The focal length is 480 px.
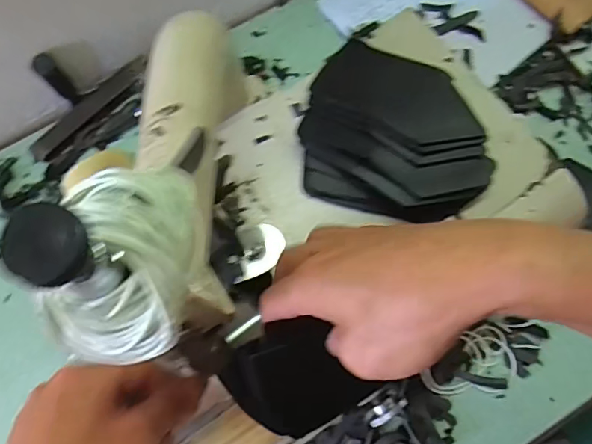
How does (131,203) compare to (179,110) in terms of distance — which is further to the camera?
(179,110)

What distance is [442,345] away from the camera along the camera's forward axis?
196 millimetres

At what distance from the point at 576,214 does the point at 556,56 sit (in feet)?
0.986

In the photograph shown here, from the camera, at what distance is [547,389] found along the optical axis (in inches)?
17.89

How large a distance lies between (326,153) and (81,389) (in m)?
0.216

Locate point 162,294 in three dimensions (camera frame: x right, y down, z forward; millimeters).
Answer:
(-44, 24, 159)

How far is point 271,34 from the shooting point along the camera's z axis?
0.583 m

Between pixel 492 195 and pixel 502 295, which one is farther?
pixel 492 195

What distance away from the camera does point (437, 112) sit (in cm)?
34.9

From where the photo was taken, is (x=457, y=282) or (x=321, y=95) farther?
(x=321, y=95)

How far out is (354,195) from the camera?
13.60 inches

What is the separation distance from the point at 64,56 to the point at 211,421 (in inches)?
15.16

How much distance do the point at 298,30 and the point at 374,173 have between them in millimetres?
317

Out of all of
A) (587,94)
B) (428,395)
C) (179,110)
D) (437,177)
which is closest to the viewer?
(179,110)

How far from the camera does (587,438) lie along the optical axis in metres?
1.251

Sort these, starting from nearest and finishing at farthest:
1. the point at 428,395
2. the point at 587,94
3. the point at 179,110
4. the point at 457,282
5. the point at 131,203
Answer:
the point at 131,203, the point at 457,282, the point at 179,110, the point at 428,395, the point at 587,94

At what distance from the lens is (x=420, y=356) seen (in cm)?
19.9

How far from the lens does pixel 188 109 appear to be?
0.251m

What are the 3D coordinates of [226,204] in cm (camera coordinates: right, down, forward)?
(-5.3, -1.3, 36.0)

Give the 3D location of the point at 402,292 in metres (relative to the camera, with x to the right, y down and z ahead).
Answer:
(0.043, 0.029, 0.195)

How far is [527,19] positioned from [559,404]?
43.2cm

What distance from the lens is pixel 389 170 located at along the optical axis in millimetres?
336

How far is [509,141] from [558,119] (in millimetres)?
228
